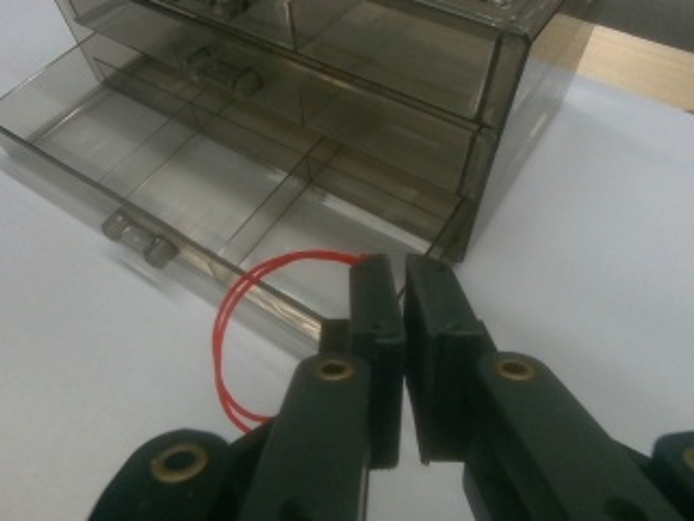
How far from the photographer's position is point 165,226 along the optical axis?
18.3 cm

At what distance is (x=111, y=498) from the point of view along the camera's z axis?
0.051 meters

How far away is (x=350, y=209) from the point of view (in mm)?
222

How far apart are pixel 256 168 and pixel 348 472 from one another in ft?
0.665

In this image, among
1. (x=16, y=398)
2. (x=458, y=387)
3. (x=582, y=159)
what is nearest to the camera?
(x=458, y=387)

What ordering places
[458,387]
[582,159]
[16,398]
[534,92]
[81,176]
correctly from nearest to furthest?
[458,387] < [534,92] < [16,398] < [81,176] < [582,159]

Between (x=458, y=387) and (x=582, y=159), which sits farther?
(x=582, y=159)

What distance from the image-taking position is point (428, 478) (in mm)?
160

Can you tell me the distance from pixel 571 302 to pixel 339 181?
116mm

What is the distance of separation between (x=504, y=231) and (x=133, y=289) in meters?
0.166

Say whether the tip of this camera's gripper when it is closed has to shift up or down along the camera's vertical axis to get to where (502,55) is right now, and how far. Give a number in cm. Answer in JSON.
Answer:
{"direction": "up", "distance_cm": 6.2}

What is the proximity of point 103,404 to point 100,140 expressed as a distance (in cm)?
14.4

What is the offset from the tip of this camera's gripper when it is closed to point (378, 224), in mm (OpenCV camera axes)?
(4, -23, 105)

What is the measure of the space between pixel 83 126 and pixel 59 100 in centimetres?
1.8

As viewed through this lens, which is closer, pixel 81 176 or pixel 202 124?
pixel 81 176

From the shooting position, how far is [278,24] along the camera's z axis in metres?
0.167

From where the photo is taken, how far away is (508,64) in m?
0.128

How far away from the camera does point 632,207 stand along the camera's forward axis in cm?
22.1

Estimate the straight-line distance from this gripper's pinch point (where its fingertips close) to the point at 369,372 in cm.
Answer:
4.4

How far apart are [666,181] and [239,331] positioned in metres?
0.216

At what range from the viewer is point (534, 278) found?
0.201 meters

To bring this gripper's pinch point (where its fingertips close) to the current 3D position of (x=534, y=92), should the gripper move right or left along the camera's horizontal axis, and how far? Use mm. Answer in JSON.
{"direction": "right", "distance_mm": 53}

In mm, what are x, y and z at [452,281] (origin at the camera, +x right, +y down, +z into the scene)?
(20, 4, 89)

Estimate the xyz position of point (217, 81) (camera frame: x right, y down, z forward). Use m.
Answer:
(-0.054, -0.075, 0.198)

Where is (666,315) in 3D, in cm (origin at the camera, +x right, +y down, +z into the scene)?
(13.1, 2.3, 19.0)

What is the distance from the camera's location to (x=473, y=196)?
170mm

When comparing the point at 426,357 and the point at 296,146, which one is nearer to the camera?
the point at 426,357
